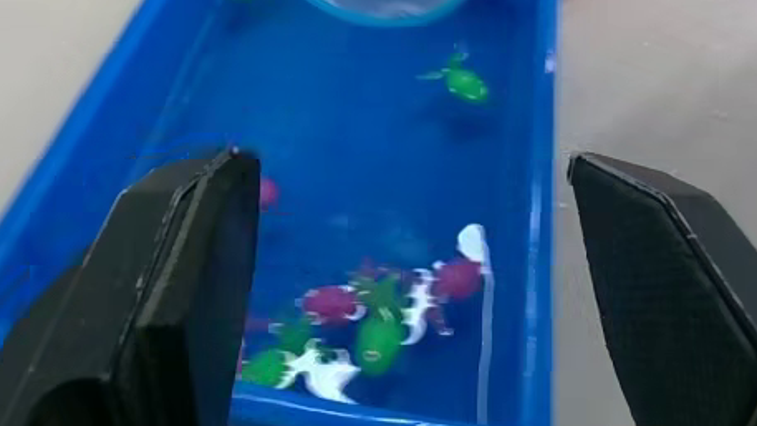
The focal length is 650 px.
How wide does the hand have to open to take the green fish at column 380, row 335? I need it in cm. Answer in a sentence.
In reality, the green fish at column 380, row 335 is 1.7cm wide.

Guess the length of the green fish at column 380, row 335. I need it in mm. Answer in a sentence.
The estimated length of the green fish at column 380, row 335 is 25mm.

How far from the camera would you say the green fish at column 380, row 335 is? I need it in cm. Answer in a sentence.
Measured from the camera, the green fish at column 380, row 335 is 25.6cm away.

